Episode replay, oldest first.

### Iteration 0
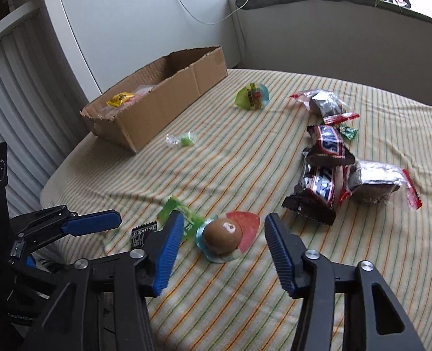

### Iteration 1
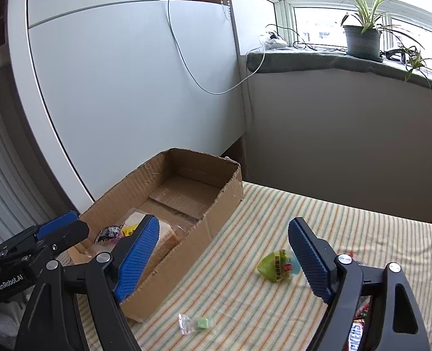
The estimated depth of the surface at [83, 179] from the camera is 31.2 cm.
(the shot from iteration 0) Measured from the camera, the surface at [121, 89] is 34.3 cm away.
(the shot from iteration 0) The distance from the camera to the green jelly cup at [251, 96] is 25.1 cm.
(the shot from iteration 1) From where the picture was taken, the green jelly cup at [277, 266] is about 19.9 cm away.
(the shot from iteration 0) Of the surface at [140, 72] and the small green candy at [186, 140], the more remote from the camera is the surface at [140, 72].
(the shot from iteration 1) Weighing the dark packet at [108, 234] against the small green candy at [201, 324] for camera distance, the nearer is the small green candy.
